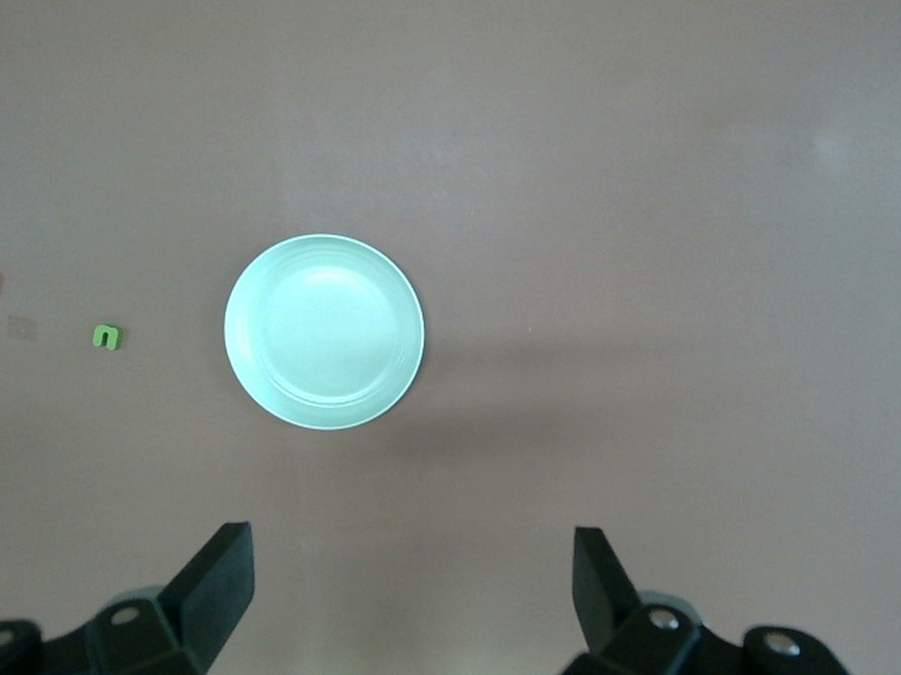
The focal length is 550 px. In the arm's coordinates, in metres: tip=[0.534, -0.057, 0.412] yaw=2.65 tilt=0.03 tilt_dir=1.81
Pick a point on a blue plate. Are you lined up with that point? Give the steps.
Blue plate: pixel (324, 315)
Spot straight below the gripper: (431, 341)
Gap right in the picture ≈ -0.110 m
Gap up in the picture ≈ 0.030 m
Picture right, in the arm's axes = (cos(yaw), sin(yaw)) = (cos(2.65), sin(2.65)) = (-0.882, 0.472)
Picture up, in the arm's axes = (-sin(yaw), cos(yaw)) = (-0.472, -0.882)
Move = gap right × picture right + gap up × picture up = -0.110 × (-0.882, 0.472) + 0.030 × (-0.472, -0.882) = (0.083, -0.078) m
New position = tip + move = (0.534, -0.057) + (0.083, -0.078) = (0.617, -0.135) m
Distance to move = √(0.083² + (-0.078)²) = 0.114 m
Lined up (within 0.02 m)? 0.114 ≥ 0.02, so no
